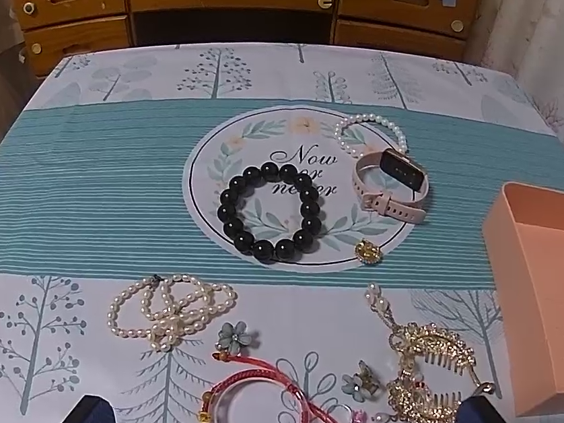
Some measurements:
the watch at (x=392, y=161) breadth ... 67 millimetres
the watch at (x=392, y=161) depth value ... 341 millimetres
